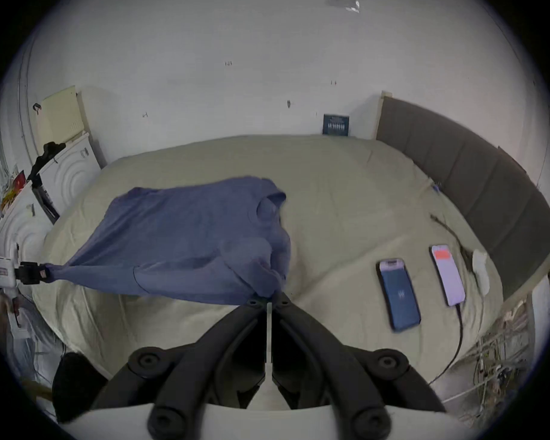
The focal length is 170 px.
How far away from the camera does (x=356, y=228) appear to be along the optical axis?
1.226ft

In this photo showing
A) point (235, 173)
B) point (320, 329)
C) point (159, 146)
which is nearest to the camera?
point (320, 329)

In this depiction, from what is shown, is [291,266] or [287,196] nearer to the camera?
[291,266]

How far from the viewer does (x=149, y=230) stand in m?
0.352

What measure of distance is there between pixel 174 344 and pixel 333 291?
29.3 cm

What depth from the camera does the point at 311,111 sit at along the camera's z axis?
90.4cm

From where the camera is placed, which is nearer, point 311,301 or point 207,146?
point 311,301

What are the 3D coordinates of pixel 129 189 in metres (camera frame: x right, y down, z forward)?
(-0.615, -0.130, 0.545)

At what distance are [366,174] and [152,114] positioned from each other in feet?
4.312

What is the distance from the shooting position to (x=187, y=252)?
0.992 ft

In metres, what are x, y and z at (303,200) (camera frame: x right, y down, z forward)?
(0.077, -0.051, 0.451)

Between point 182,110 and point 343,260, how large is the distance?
1186mm

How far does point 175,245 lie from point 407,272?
493 mm

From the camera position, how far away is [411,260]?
0.992 feet

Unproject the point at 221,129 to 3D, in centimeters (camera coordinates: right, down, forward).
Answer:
(-34.1, -57.9, 96.1)

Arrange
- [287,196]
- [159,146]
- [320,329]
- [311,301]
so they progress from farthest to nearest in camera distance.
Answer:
[159,146]
[287,196]
[311,301]
[320,329]

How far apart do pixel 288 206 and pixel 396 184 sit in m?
0.400

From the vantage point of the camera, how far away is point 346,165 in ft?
1.952

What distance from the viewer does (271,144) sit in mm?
799

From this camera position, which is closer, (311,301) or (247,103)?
(311,301)

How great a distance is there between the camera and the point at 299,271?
0.309m

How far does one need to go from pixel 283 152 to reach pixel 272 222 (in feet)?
1.545

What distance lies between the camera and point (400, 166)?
1.885 ft
